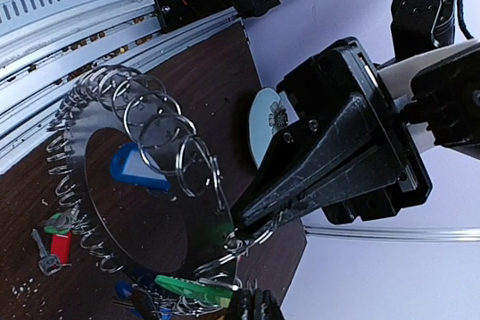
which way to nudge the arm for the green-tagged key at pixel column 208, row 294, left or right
left
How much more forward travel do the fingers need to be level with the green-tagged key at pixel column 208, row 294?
approx. 0.8 centimetres
